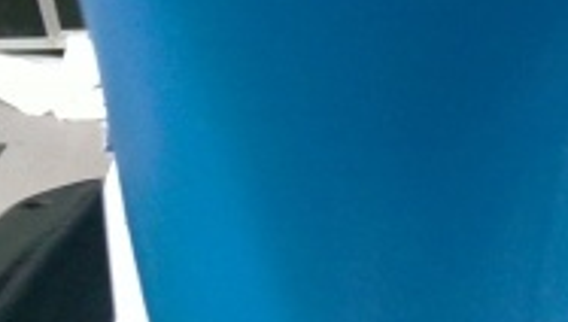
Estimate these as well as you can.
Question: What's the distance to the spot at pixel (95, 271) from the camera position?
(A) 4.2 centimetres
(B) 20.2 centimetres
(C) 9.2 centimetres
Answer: C

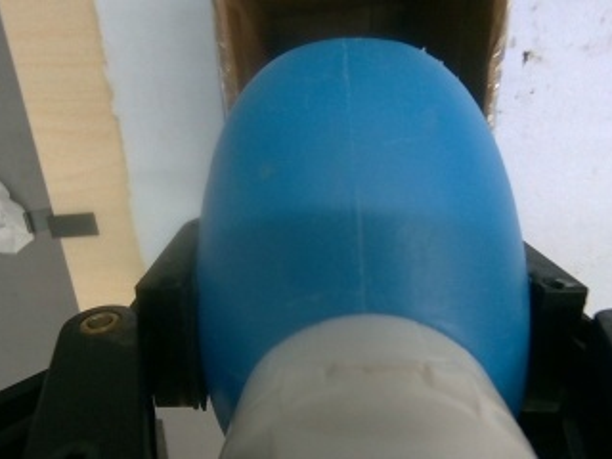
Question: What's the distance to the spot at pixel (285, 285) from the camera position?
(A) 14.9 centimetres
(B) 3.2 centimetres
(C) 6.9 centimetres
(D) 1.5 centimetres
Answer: C

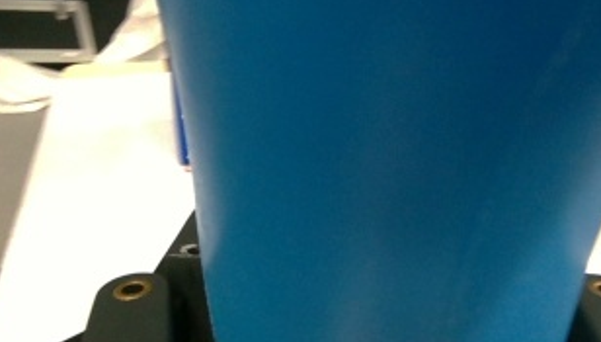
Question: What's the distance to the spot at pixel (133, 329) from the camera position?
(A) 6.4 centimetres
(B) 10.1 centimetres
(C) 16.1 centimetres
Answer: A

